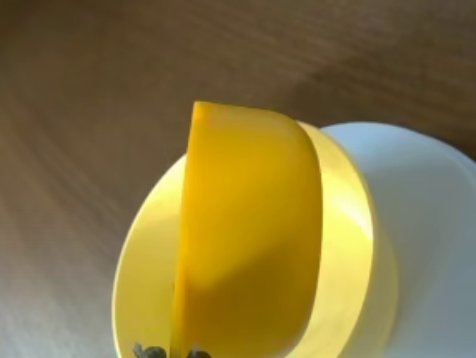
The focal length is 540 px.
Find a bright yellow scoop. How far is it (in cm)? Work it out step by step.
Position in the image: (248, 252)
Edge pixels: (180, 231), (320, 243)
Size in the image = √((320 − 180)² + (243 − 231)²) = 141 px
Physical size ≈ 2.9 cm
Distance = focal length × physical size / size in the image = 540 × 2.9 / 141 = 11.1 cm
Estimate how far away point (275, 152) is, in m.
0.116
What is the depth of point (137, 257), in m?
0.244
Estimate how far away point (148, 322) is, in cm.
23.4
